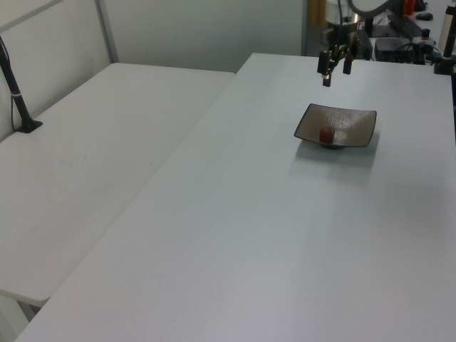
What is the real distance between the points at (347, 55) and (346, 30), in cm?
11.0
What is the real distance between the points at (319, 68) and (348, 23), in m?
0.132
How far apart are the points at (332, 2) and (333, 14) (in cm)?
2.9
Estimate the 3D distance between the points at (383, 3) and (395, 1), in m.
0.024
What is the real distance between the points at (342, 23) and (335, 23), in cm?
2.3
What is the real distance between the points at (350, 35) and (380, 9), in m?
0.168
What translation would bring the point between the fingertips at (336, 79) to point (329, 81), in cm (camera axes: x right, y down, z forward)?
-2.9, 1.4, -4.1
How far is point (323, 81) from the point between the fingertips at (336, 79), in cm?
5.7
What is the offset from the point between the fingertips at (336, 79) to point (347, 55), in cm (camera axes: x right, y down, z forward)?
2.3, -5.9, -2.6
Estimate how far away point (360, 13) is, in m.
0.949
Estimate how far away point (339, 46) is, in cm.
112.5
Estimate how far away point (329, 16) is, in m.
1.078
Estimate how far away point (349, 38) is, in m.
1.099
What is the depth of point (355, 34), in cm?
110.5
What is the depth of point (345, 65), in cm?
121.7
